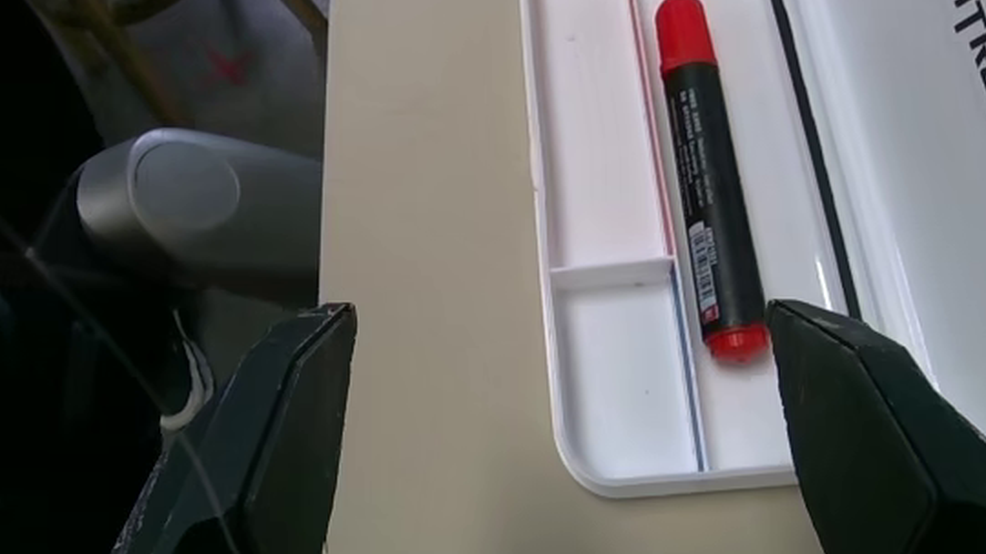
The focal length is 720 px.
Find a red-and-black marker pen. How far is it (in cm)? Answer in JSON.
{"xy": [726, 277], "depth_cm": 19.7}
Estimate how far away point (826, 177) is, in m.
0.213
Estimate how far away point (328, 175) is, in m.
0.247
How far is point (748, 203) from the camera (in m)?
0.216
